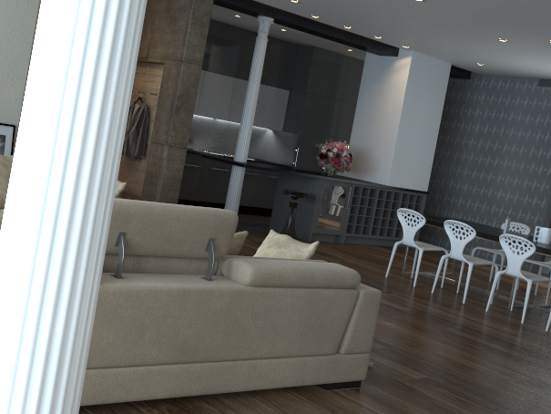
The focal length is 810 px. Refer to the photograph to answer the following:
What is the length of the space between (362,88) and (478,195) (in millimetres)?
2588

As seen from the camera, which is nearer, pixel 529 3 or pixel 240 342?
pixel 240 342

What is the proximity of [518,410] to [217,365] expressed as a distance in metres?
1.97

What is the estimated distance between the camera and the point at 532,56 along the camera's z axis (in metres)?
10.3

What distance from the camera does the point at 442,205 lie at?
13.6 m

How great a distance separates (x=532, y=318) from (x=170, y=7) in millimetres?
5558

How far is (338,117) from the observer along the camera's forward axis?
1429 cm

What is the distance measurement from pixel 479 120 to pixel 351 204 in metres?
2.97

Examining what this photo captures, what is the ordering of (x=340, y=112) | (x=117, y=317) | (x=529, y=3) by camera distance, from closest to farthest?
(x=117, y=317) < (x=529, y=3) < (x=340, y=112)

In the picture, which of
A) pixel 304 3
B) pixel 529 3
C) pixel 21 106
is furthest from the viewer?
pixel 304 3

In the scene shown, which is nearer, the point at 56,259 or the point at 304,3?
the point at 56,259

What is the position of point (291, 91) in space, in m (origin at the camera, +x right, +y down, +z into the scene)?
(0.29, -2.01, 14.02)

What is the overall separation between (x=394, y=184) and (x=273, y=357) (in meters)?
8.18

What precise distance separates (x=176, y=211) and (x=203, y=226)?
0.18 metres

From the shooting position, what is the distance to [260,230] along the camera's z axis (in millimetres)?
11641

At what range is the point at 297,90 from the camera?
45.6 feet

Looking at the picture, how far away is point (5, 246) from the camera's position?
1.36 metres

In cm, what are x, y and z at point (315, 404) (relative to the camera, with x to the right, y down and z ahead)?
(22, 105, 433)

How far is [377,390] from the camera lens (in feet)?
15.6

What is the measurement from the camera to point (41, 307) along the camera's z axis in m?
1.34

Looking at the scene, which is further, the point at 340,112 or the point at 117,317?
the point at 340,112

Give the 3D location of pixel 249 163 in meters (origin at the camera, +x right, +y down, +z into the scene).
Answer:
(-0.35, -0.58, 10.88)

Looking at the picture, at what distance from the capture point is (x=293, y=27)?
11.2 metres
